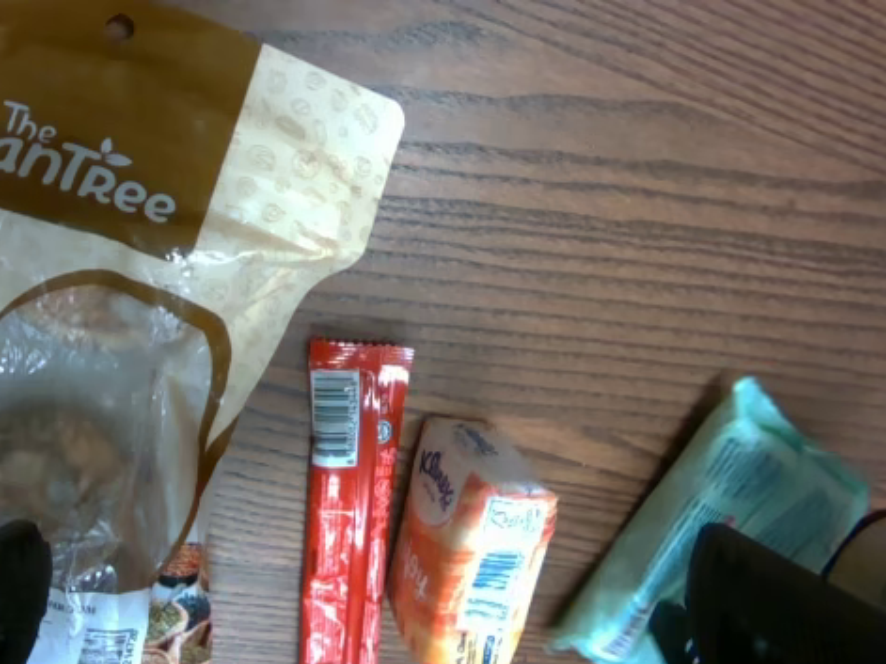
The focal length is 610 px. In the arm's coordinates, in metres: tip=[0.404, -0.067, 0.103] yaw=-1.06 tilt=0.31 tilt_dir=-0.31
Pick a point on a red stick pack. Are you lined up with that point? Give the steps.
Red stick pack: at (356, 373)
Going straight down, the gripper lands at: (280, 363)
Gap right in the picture ≈ 0.023 m
Gap up in the picture ≈ -0.002 m
Picture right, in the arm's axes = (cos(yaw), sin(yaw)) = (cos(-1.06), sin(-1.06)) = (0.489, -0.872)
Picture up, in the arm's axes = (-sin(yaw), cos(yaw)) = (0.872, 0.489)
Move = gap right × picture right + gap up × picture up = 0.023 × (0.489, -0.872) + (-0.002) × (0.872, 0.489) = (0.010, -0.021) m
Goal = tip + move = (0.404, -0.067) + (0.010, -0.021) = (0.414, -0.088) m
Distance to move = √(0.010² + (-0.021)²) = 0.023 m
Lined up (within 0.02 m)? 0.023 ≥ 0.02, so no
